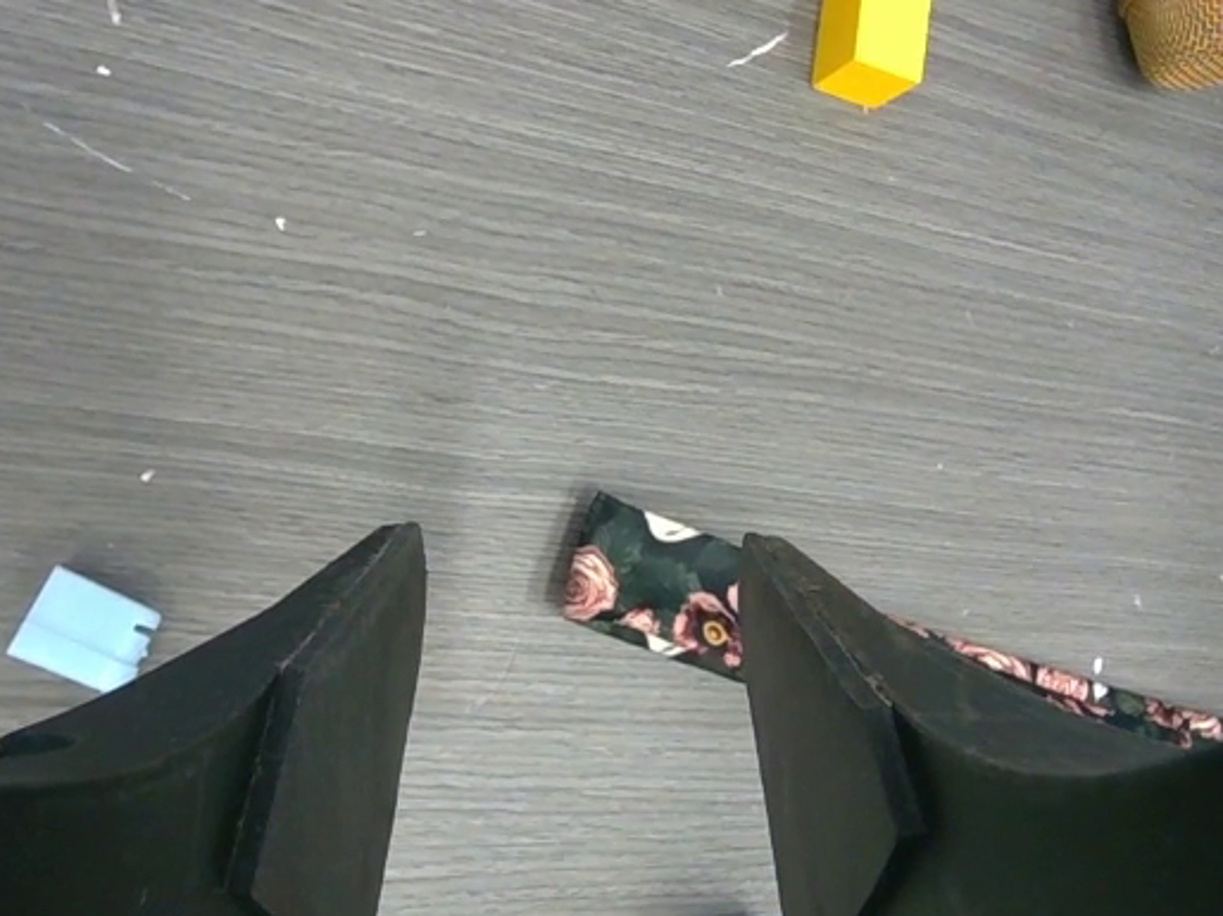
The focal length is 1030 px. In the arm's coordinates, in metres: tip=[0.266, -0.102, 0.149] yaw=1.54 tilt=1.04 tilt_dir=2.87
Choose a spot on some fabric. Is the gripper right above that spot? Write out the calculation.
Fabric: at (655, 591)
Going straight down, the gripper lands at: (391, 552)
Error right in the image ≈ 0.067 m
Error up in the image ≈ -0.010 m
Image right, in the arm's axes = (cos(yaw), sin(yaw)) = (cos(1.54), sin(1.54)) = (0.031, 1.000)
Image up, in the arm's axes = (-sin(yaw), cos(yaw)) = (-1.000, 0.031)
Move = error right × image right + error up × image up = 0.067 × (0.031, 1.000) + (-0.010) × (-1.000, 0.031) = (0.012, 0.067) m
Goal = tip + move = (0.266, -0.102) + (0.012, 0.067) = (0.278, -0.035) m
Length of the move = √(0.012² + 0.067²) = 0.068 m
Lined up (within 0.02 m)? 0.068 ≥ 0.02, so no
